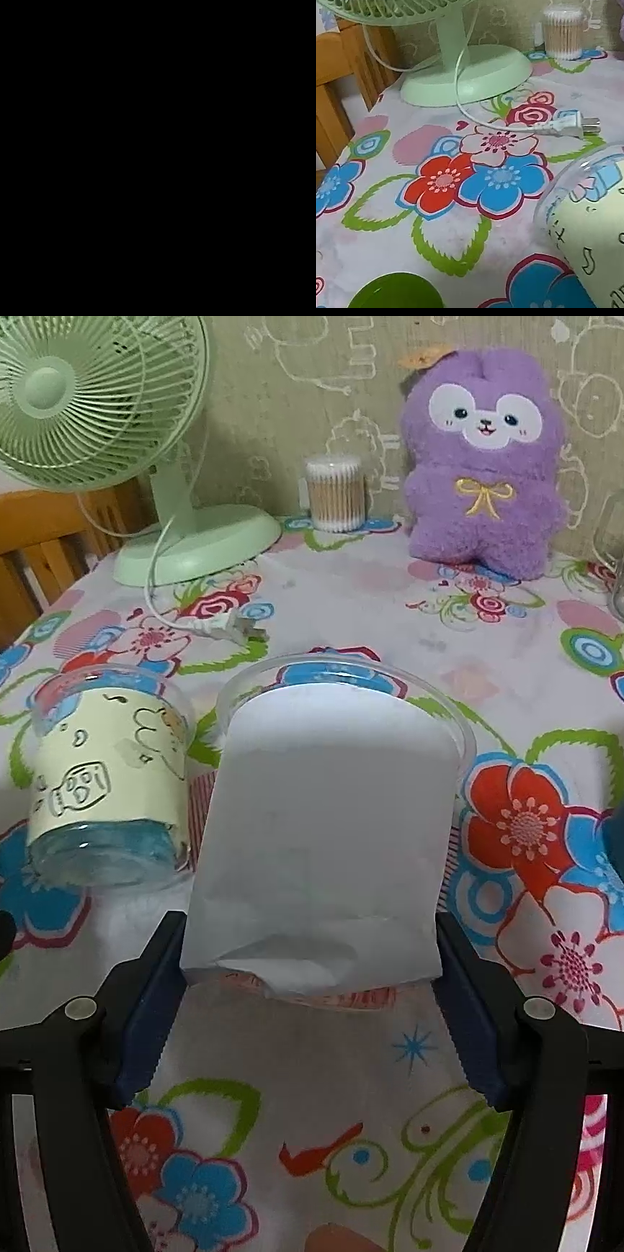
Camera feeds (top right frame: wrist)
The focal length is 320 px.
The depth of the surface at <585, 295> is 15.8 cm.
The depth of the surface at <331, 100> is 55.8 cm.
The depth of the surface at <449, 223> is 22.5 cm.
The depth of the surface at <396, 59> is 50.9 cm.
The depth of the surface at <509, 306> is 16.4 cm.
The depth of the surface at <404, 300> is 15.2 cm.
